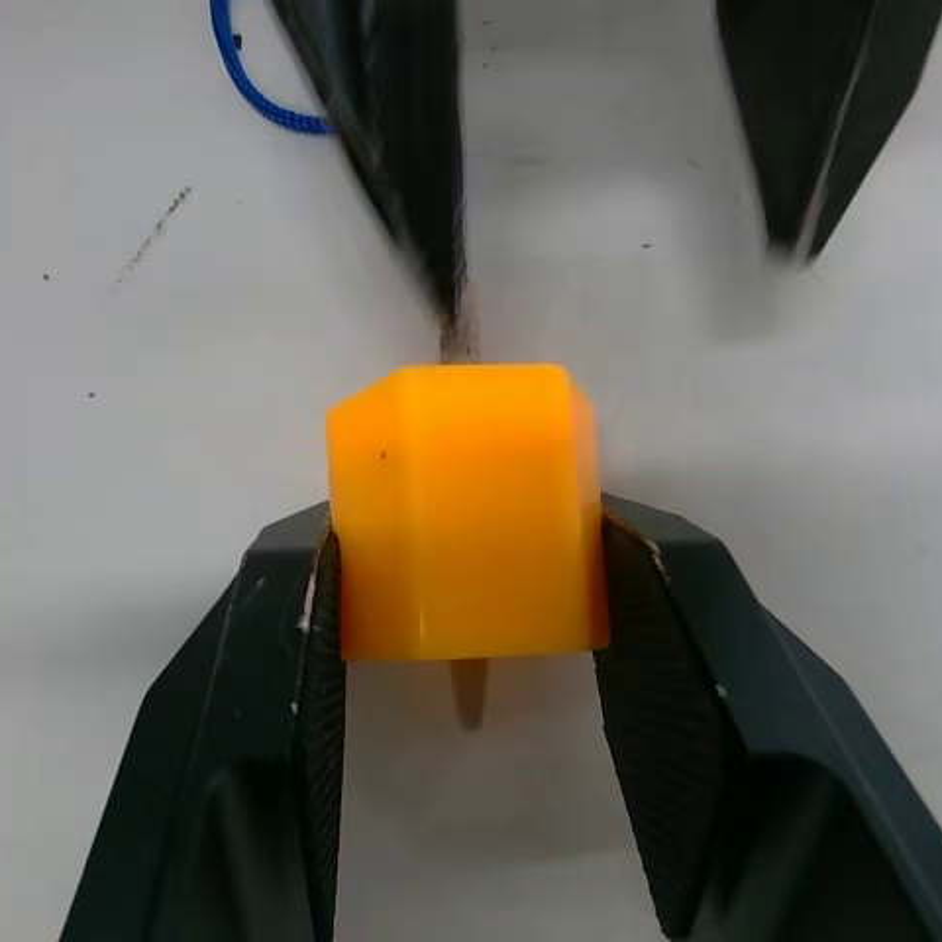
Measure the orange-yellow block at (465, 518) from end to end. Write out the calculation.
Physical span ~ 3.0 cm
Opposite edges: (457, 365), (474, 657)
Apparent span = sqrt((474 - 457)**2 + (657 - 365)**2) = 292 px
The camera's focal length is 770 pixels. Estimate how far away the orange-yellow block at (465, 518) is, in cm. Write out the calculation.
Depth = focal length * physical span / apparent span = 770 * 3.0 / 292 = 7.9 cm
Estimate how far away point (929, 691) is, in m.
0.10
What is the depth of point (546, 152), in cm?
11.3
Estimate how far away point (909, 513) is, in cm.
10.1
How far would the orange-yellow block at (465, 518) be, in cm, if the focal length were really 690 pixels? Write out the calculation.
Depth = focal length * physical span / apparent span = 690 * 3.0 / 292 = 7.1 cm
